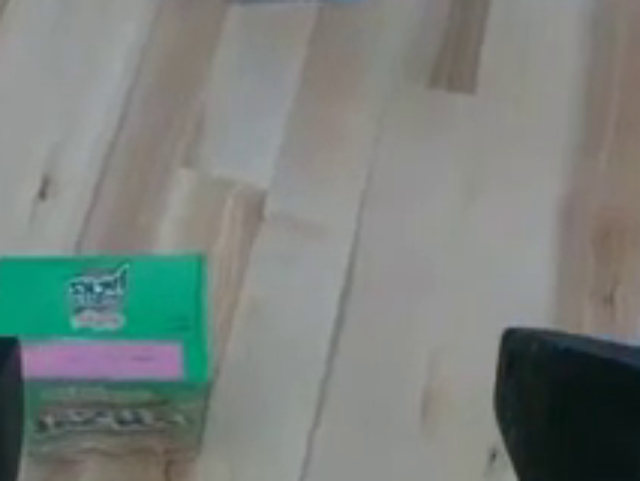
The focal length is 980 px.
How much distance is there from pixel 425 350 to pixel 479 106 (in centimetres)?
13.6

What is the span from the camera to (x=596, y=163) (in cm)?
50.7

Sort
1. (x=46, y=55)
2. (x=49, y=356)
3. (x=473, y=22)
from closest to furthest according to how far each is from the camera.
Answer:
1. (x=49, y=356)
2. (x=46, y=55)
3. (x=473, y=22)

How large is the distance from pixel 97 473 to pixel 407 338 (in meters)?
0.15

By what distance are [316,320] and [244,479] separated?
7.9cm

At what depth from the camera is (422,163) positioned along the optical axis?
1.611ft

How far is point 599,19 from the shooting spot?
0.55 m

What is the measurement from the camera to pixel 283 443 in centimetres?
42.1

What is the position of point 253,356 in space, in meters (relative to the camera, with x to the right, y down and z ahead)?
(-0.031, 0.051, 0.435)

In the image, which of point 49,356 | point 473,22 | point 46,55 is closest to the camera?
point 49,356

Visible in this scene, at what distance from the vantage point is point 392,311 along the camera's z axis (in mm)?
456

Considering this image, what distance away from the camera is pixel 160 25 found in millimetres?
500

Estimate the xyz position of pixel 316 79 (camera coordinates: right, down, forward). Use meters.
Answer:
(-0.003, -0.082, 0.502)

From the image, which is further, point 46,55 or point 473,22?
point 473,22

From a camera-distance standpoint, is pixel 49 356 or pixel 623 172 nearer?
pixel 49 356

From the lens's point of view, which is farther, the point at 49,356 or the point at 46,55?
the point at 46,55

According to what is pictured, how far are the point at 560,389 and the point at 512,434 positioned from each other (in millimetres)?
13

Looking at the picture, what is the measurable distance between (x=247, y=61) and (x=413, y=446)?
207mm

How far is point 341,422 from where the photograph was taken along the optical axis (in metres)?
0.43

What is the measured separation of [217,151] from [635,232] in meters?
0.20

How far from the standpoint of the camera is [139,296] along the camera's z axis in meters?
0.31

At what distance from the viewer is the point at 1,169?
1.479ft

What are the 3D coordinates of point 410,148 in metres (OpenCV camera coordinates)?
(0.042, -0.046, 0.493)
